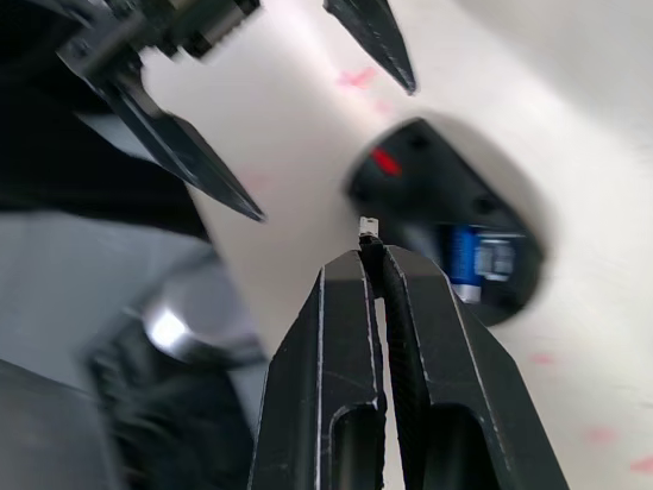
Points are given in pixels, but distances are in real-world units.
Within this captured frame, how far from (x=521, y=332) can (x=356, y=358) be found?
171 millimetres

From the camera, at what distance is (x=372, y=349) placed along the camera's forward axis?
0.065m

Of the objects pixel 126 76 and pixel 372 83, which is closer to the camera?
pixel 126 76

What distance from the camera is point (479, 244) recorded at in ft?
0.664

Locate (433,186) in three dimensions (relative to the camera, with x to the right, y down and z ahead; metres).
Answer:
(0.048, -0.026, 0.211)

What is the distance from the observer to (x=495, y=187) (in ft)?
0.733

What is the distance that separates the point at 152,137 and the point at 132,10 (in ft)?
0.135

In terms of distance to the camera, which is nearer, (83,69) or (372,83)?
(83,69)

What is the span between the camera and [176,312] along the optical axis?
1.333 feet

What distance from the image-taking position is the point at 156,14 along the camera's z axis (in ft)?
0.497

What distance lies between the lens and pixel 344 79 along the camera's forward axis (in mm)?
262

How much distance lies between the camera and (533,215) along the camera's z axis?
8.48 inches

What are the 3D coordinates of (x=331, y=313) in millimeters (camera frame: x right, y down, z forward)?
(1, 10, 70)

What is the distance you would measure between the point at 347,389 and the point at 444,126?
20.2 centimetres

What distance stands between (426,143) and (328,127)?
2.57 inches

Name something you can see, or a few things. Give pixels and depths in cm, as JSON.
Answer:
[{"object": "receiver", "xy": [366, 227], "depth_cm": 11.0}]

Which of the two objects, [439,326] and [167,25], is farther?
[167,25]

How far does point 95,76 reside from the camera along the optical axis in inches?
6.02
